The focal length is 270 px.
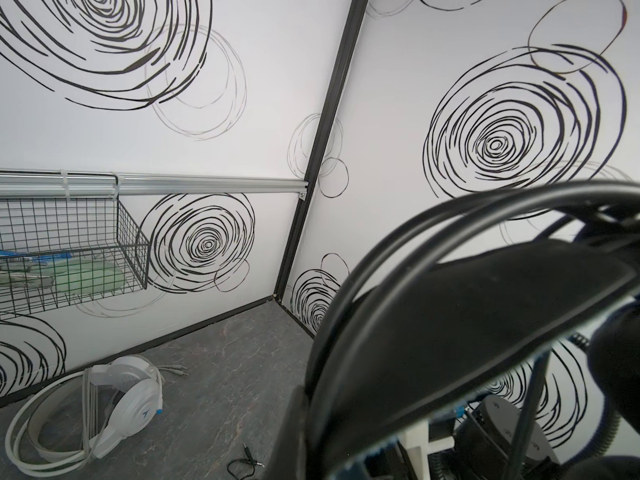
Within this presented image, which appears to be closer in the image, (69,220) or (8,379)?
(69,220)

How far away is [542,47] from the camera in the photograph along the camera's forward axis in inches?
19.75

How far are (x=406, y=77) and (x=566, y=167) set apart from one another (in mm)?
383

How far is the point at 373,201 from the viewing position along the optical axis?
2.492 ft

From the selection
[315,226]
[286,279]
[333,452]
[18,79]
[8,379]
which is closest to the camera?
[333,452]

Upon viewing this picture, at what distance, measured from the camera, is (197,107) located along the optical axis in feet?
1.796

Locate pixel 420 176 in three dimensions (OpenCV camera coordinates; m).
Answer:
(0.248, -0.146, 0.667)

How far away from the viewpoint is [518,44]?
20.58 inches

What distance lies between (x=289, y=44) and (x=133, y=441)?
33.74 inches

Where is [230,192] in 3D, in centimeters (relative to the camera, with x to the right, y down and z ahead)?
(-23.8, -11.7, 70.8)

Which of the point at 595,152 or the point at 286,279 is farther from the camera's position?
the point at 286,279

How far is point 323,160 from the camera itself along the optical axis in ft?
2.810

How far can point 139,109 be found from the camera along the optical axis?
48.0cm

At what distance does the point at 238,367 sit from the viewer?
2.355 ft

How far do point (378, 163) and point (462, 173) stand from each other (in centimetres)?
21.1

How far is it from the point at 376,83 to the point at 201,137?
1.524 ft

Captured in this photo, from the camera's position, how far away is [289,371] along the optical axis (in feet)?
2.475

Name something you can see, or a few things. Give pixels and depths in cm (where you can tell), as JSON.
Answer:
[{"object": "white headphones", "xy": [129, 399], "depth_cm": 48.4}, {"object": "wire basket", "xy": [39, 257]}]
